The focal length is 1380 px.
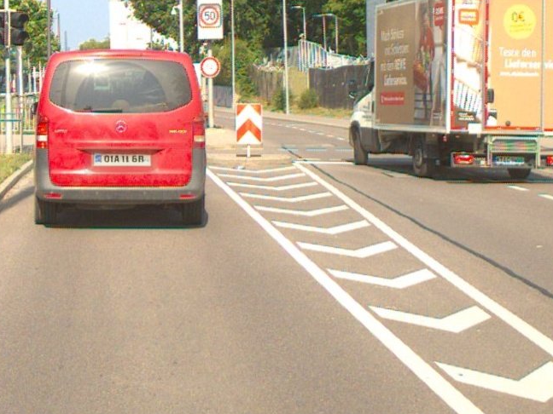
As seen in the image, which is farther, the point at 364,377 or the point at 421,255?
the point at 421,255

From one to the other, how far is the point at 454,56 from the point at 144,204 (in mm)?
9381

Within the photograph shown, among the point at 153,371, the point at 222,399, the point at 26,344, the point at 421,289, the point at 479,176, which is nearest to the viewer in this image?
the point at 222,399

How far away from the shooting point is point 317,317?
9.28 m

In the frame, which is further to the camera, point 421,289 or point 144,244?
point 144,244

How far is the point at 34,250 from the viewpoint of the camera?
498 inches

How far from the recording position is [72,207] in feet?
48.7

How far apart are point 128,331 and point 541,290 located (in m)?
3.42

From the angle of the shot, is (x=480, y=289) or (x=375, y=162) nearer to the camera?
(x=480, y=289)

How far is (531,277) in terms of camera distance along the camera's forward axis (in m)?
11.2

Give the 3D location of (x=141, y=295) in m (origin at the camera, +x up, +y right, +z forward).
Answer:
(-0.62, -0.99, 10.10)

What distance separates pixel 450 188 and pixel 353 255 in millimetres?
8213

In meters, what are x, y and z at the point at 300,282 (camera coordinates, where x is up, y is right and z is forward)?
(-0.56, 0.18, 10.87)

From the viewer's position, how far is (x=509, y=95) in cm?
2255

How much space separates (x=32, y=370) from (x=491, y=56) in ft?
52.7

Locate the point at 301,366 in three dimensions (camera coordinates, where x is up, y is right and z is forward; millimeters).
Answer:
(-824, 128, 7636)

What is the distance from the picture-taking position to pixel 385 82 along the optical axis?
25.6m

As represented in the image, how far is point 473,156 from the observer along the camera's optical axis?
22405mm

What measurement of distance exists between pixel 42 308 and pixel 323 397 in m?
3.02

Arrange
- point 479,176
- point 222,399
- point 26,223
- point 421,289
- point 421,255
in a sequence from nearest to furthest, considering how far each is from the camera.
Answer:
point 222,399 < point 421,289 < point 421,255 < point 26,223 < point 479,176

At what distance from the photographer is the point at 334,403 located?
22.6ft

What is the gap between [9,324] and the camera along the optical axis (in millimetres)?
8866

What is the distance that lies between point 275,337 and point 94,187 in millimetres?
5929
